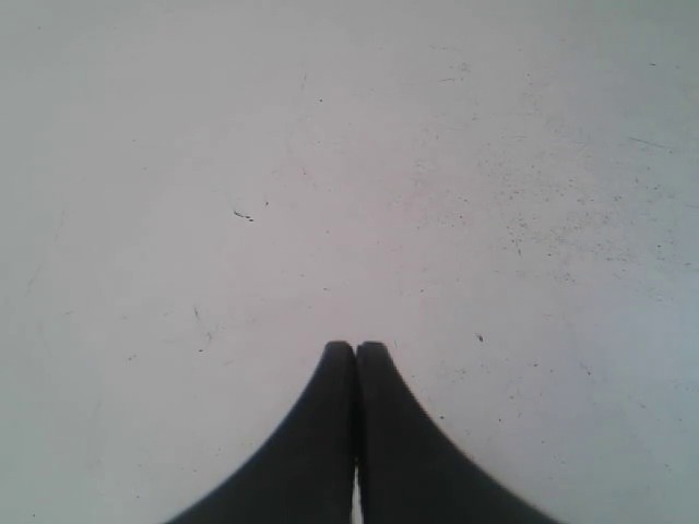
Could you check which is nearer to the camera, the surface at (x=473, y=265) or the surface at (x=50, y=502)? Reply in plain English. That would be the surface at (x=50, y=502).
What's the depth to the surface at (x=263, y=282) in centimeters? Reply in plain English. Its depth is about 26.5 cm.
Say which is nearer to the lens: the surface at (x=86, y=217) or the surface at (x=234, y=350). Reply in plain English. The nearer one is the surface at (x=234, y=350).
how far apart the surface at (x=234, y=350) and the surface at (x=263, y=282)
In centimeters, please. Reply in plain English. I get 3.9 cm.
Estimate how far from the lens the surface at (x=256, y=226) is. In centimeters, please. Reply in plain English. It's 29.0 cm away.
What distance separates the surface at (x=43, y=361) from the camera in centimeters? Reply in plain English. About 23.8 cm from the camera.
